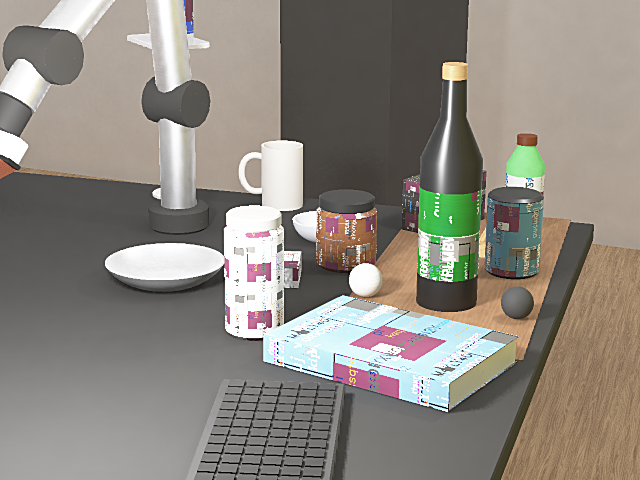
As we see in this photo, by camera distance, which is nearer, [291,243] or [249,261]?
[249,261]

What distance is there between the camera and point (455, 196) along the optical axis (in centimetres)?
155.1

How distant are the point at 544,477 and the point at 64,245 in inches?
54.29

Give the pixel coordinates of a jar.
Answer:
[253,271]

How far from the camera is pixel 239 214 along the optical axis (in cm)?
147.9

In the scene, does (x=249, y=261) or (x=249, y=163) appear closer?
(x=249, y=261)

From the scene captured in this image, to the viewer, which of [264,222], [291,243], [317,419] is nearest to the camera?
[317,419]

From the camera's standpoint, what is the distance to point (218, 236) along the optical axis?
189.9 cm

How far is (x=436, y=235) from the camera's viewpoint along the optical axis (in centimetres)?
157.0

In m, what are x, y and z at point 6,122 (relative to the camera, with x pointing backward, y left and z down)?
(-1.577, 0.382, -0.143)

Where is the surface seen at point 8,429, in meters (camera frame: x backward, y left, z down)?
(-1.272, 0.306, 0.186)

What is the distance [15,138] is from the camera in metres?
1.56

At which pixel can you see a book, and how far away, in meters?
(392, 351), 1.386 meters

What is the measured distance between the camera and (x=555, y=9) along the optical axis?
429.7 centimetres

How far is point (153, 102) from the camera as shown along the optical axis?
1868mm

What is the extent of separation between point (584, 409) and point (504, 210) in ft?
5.18

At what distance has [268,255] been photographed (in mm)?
1471

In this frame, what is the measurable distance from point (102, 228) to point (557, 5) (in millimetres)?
2715

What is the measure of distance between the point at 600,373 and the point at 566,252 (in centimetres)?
160.6
